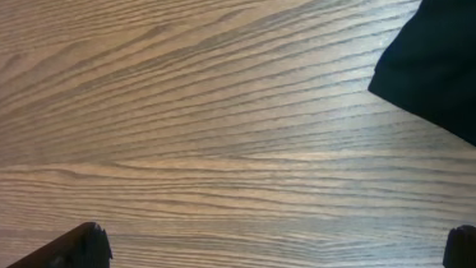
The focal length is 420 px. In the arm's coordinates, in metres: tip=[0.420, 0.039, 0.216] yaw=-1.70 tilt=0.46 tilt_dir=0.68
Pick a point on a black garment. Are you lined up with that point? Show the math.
Black garment: at (474, 67)
Going straight down, the gripper lands at: (379, 109)
Offset right in the image ≈ 0.060 m
Offset up in the image ≈ 0.033 m
Image right, in the arm's axes = (cos(yaw), sin(yaw)) = (cos(-1.70), sin(-1.70)) = (-0.129, -0.992)
Image up, in the arm's axes = (-sin(yaw), cos(yaw)) = (0.992, -0.129)
Move = offset right × image right + offset up × image up = 0.060 × (-0.129, -0.992) + 0.033 × (0.992, -0.129) = (0.025, -0.064) m
Target = tip + move = (0.420, 0.039) + (0.025, -0.064) = (0.445, -0.025) m
Length of the move = √(0.025² + (-0.064)²) = 0.069 m
Lined up (within 0.02 m)? 0.069 ≥ 0.02, so no
